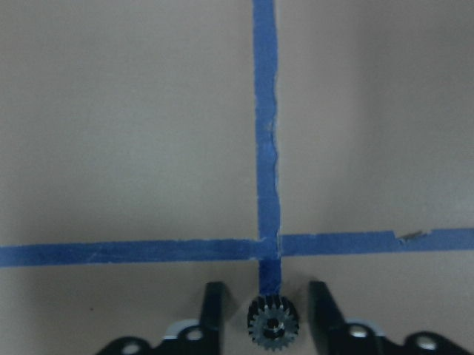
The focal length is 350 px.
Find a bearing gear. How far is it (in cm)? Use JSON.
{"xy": [272, 318], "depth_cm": 15.4}
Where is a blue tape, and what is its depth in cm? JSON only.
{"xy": [441, 239], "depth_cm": 15.7}
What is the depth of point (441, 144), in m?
0.146
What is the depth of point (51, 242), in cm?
15.8
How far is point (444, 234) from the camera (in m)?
0.156
